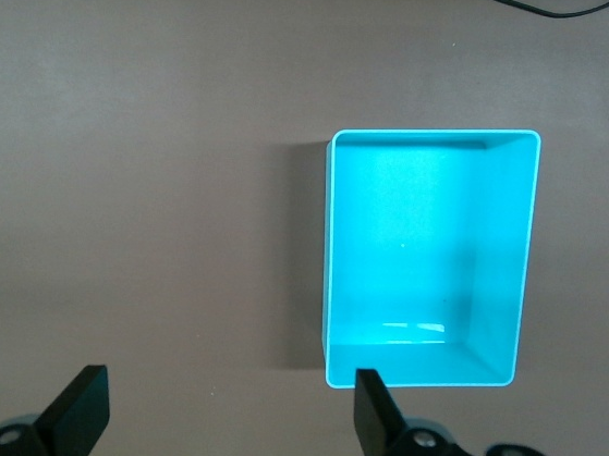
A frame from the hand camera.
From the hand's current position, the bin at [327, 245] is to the right.
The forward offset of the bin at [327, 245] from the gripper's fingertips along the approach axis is 39.8 cm.
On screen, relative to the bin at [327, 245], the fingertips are lower.
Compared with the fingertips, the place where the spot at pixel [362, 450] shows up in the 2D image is lower.
